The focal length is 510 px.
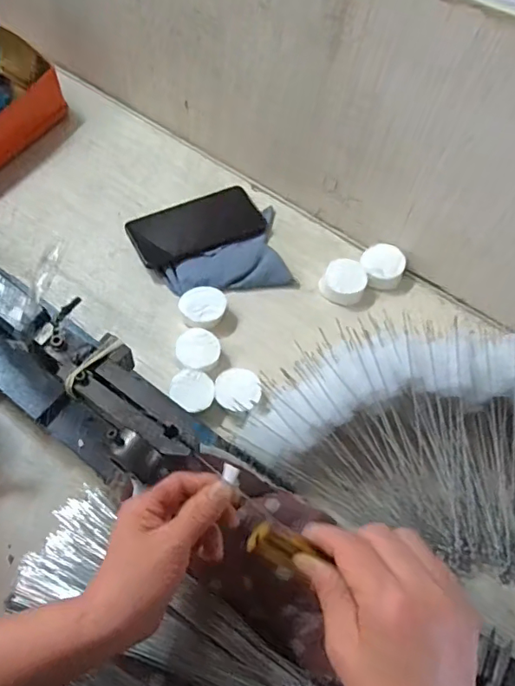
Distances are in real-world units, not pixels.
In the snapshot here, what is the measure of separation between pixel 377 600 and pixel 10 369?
1.266ft

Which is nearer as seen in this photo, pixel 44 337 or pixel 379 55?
pixel 44 337

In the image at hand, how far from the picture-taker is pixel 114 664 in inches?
15.24

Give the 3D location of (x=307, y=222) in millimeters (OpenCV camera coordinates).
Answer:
(57, -147, 665)

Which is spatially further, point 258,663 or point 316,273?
point 316,273

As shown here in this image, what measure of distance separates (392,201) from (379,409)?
24.3 centimetres

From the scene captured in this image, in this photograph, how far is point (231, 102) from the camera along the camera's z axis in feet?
2.07

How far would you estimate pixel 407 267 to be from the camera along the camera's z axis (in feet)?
2.08

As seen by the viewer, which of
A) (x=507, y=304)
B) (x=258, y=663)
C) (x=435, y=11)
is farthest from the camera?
(x=507, y=304)

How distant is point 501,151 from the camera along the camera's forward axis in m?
0.49

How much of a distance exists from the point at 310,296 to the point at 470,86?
0.24m

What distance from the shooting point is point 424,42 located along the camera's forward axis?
46.9 cm

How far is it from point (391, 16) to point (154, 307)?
34.3 cm

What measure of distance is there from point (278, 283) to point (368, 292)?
10.6cm

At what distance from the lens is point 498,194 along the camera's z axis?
0.52 m

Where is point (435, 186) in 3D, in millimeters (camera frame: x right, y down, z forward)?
(172, -152, 549)

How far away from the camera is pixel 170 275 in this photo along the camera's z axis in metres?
0.59

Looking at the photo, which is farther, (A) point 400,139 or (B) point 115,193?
(B) point 115,193

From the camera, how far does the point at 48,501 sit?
462mm

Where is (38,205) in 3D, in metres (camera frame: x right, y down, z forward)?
(-0.282, -0.174, 0.634)

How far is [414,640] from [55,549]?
1.066 feet

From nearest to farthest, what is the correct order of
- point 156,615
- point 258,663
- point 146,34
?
point 156,615 → point 258,663 → point 146,34

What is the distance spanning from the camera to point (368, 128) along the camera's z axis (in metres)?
0.55
